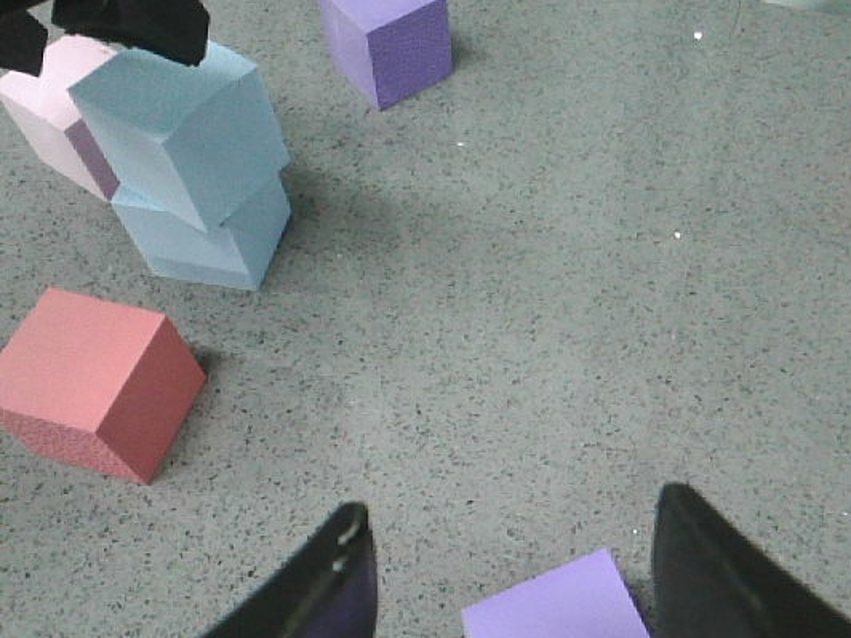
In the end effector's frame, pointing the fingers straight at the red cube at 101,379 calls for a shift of 18.0cm to the left and 6.6cm down.
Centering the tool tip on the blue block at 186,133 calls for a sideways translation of 14.2cm to the left.
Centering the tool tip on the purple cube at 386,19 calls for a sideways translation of 7.9cm to the left.
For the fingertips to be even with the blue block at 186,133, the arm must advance 25.0cm.
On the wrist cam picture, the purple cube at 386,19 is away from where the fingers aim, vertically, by 8.3cm up.
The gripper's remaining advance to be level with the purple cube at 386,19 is 41.3cm.
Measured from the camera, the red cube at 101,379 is 34.2cm away.
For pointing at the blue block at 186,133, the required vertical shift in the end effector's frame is up.
